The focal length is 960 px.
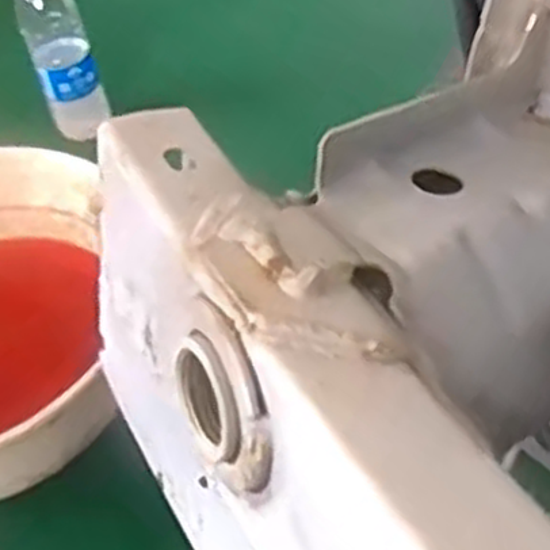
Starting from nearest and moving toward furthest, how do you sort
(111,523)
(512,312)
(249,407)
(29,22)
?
(249,407), (512,312), (111,523), (29,22)

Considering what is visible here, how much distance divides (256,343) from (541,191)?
0.104 m

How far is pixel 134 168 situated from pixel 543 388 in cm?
13.7

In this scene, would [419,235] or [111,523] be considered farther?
[111,523]

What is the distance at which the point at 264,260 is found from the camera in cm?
23.2

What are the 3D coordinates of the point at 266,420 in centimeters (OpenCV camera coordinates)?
(-0.2, 3.2, 21.8)

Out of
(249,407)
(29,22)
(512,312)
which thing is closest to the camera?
(249,407)

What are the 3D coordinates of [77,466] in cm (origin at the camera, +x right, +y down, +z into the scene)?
(-16.0, 15.6, 81.8)

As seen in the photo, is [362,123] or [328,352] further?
[362,123]

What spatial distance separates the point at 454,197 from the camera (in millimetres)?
267

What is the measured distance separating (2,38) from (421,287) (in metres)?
1.571

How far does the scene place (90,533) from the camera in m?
0.785

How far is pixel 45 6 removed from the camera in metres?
1.015

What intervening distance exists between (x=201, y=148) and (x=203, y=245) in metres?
0.043

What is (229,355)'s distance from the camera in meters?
0.223

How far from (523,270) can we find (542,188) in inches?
1.16

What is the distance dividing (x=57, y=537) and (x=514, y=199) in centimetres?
61.9

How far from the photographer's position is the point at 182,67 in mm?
1279

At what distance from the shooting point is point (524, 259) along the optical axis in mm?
258

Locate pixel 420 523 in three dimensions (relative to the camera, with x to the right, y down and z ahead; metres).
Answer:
(0.027, 0.046, 0.178)

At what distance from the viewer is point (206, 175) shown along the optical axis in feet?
0.861

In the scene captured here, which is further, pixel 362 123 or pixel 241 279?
pixel 362 123

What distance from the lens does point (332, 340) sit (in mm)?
214
